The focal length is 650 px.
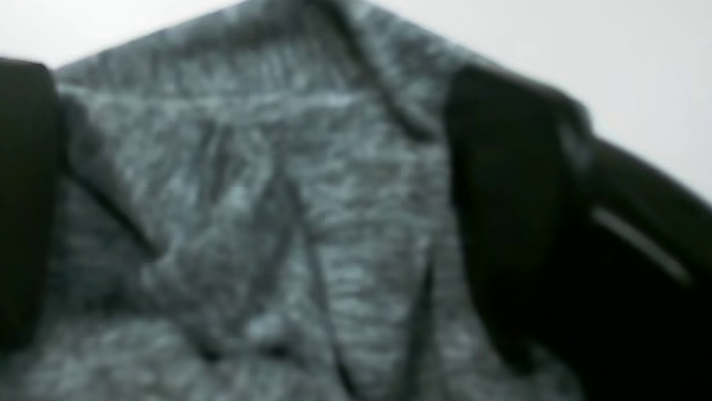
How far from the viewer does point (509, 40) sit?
4.69 inches

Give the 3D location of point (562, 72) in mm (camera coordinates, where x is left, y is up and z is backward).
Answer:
(-35, 23, -120)

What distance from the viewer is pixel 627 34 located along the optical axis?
12.1 cm

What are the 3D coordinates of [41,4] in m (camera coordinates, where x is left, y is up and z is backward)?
(0.058, 0.036, -0.110)

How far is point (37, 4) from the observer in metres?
0.11

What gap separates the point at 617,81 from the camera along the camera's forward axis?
120 millimetres

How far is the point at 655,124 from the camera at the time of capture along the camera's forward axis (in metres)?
0.12

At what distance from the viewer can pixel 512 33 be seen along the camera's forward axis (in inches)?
4.69

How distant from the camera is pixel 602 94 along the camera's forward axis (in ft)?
0.39

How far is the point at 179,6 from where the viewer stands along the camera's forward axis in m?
0.11

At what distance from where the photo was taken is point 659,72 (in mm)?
121
